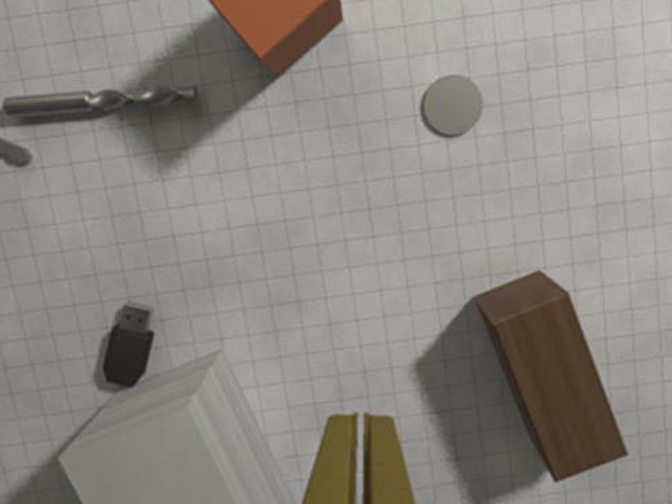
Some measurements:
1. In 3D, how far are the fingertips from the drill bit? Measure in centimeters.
Distance is 19.0 cm.
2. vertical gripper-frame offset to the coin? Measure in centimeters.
Moving 6.2 cm up aligns it.
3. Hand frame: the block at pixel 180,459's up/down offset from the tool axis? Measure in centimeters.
That's 6.9 cm down, gripper frame.
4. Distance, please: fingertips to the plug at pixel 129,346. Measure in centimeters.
I'd put it at 17.6 cm.
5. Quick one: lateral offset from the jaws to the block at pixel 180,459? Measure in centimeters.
6.9 cm left.
